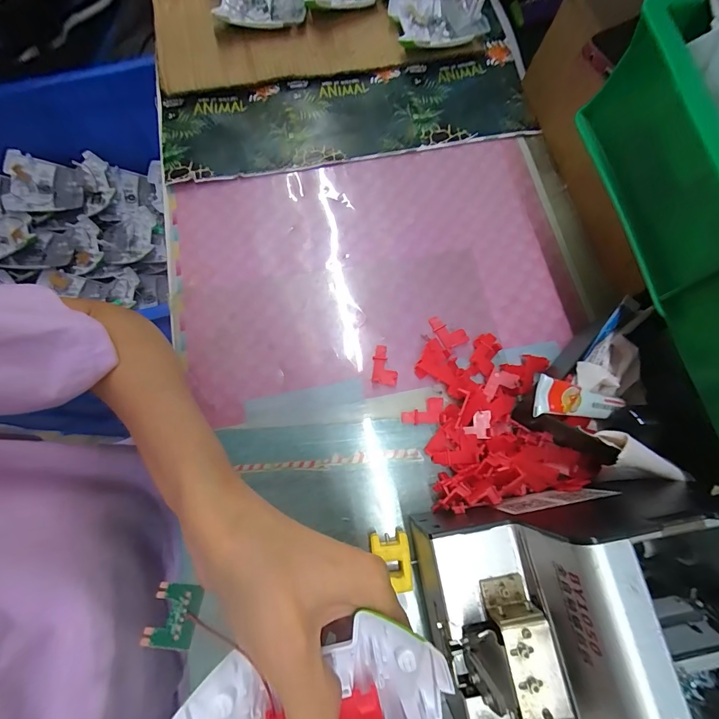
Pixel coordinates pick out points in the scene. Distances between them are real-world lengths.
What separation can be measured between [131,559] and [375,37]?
0.604 metres

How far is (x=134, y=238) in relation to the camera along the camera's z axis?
628 mm

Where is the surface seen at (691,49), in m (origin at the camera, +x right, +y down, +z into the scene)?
(0.186, -0.174, 0.203)

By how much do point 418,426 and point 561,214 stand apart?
0.911 feet

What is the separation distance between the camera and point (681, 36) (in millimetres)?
207

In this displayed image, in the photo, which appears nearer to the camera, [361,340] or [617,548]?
[617,548]

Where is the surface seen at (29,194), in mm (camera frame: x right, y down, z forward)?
(-543, -272, 577)

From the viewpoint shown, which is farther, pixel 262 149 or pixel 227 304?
pixel 262 149

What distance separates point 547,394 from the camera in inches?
10.08

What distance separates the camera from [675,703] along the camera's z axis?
0.483 feet

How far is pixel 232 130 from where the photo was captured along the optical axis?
1.320ft

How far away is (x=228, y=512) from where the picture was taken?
0.155 m

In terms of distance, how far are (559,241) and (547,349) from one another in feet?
0.395

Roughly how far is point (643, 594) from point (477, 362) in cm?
19.8

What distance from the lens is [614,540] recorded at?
16.3 centimetres

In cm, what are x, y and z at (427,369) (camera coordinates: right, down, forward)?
(6.1, 0.9, 32.2)

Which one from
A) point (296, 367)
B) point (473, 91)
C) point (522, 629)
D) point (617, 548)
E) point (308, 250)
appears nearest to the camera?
point (617, 548)

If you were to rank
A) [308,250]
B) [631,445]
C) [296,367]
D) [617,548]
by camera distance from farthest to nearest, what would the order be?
[308,250] > [296,367] > [631,445] > [617,548]

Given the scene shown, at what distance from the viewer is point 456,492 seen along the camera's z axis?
272 mm

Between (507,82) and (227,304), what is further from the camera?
(507,82)

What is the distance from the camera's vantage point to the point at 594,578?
161 millimetres

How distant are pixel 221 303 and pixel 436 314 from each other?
0.694 feet

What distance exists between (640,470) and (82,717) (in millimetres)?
370
